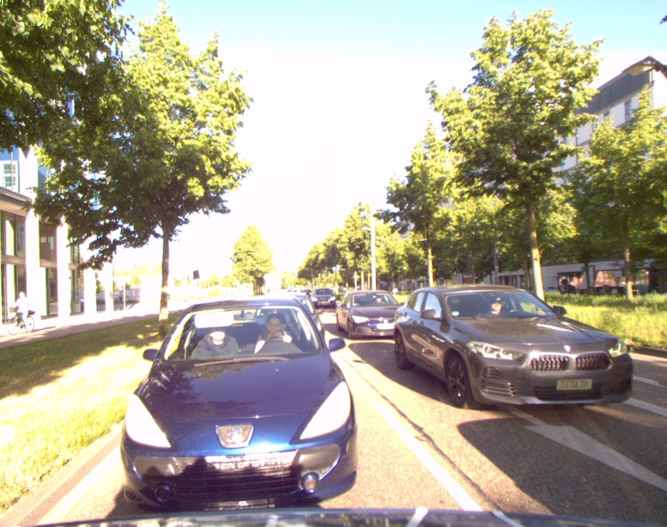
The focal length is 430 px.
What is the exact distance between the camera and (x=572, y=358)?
16.0ft

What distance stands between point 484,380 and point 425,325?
149 centimetres

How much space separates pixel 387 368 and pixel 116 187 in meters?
8.38

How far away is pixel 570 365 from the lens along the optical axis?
189 inches

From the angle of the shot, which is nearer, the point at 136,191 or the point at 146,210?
the point at 136,191

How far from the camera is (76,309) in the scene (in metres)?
32.7

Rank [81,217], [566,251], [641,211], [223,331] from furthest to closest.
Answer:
[566,251]
[641,211]
[81,217]
[223,331]

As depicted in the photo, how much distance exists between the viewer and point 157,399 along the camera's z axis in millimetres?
3045

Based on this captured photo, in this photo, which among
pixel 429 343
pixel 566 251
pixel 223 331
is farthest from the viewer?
pixel 566 251

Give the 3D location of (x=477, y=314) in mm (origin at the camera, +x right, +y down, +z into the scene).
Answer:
(2441, 923, 7975)

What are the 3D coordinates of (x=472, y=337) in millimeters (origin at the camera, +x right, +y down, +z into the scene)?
(1663, 924, 5597)

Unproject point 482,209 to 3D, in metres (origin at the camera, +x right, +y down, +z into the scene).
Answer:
(14.11, -5.16, 45.41)

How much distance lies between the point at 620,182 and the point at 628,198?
39.9 inches

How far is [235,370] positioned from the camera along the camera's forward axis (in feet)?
14.6

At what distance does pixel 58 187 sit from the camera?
38.9ft

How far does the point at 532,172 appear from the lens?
1456 centimetres

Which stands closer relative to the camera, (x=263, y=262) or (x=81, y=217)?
(x=81, y=217)

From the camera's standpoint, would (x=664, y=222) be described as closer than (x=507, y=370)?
No

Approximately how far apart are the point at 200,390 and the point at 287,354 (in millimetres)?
1221

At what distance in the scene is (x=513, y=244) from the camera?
40.2 meters

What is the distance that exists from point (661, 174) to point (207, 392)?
27707 mm

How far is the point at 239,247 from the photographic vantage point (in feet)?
171

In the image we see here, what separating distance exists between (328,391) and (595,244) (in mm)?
48989
